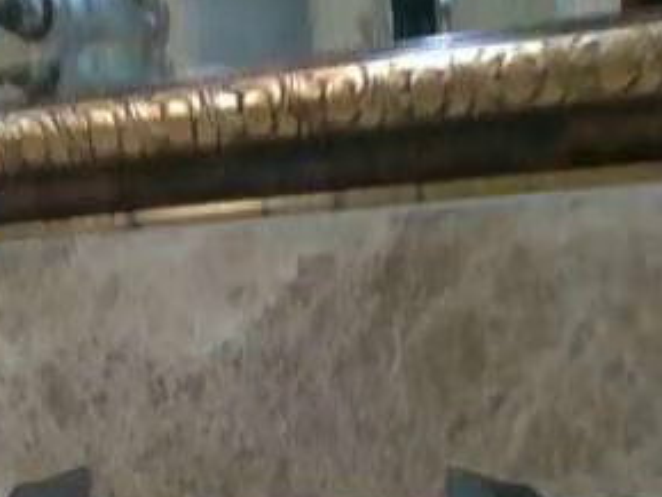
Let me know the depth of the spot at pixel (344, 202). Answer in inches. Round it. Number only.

15

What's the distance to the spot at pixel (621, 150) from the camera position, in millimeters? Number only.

354

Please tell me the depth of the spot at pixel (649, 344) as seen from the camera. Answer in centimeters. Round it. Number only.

37

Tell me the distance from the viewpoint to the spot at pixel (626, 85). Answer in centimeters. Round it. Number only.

34

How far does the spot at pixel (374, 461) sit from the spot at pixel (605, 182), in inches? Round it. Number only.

6

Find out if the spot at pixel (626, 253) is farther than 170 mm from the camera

Yes

